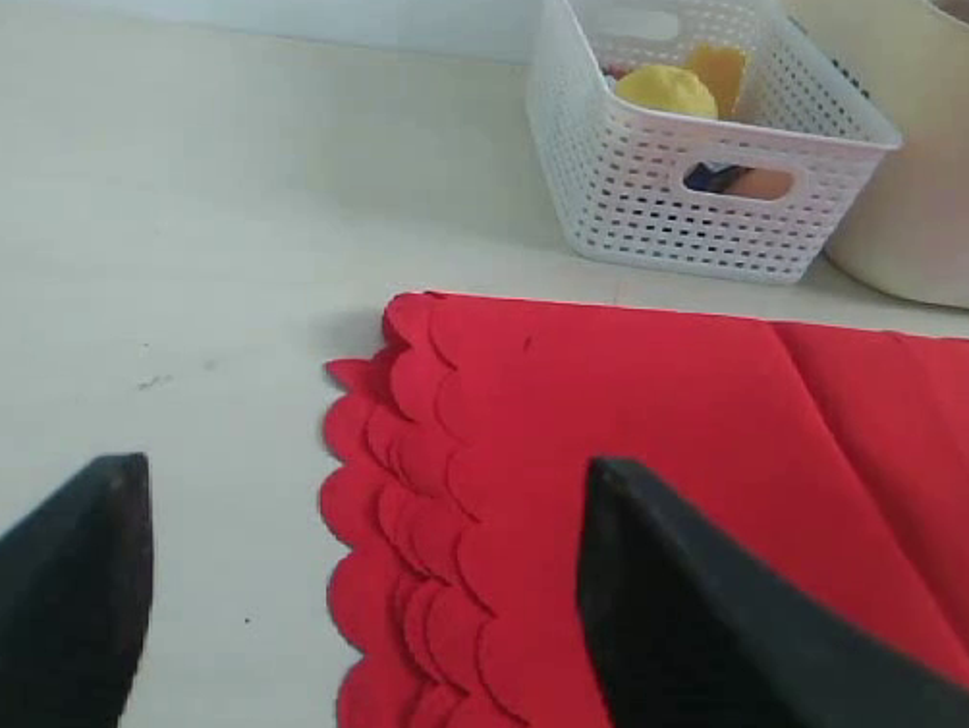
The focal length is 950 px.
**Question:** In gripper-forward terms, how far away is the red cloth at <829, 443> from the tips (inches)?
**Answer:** Still 9.6 in.

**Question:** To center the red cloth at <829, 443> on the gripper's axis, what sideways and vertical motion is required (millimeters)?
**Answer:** Go 190 mm right and 133 mm down.

